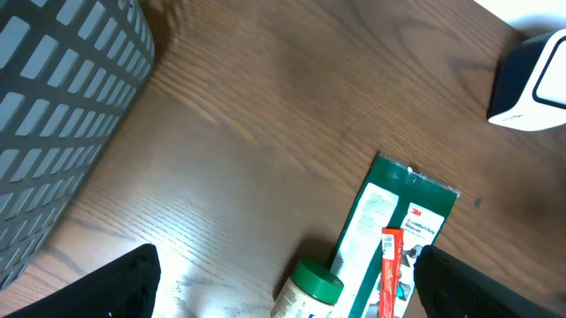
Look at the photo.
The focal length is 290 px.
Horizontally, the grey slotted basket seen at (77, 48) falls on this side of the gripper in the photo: left
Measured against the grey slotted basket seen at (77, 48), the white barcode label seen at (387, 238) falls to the right in the image.
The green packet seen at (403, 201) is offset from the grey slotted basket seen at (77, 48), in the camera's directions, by 0.31 metres right, 0.13 metres down and 0.22 metres forward.
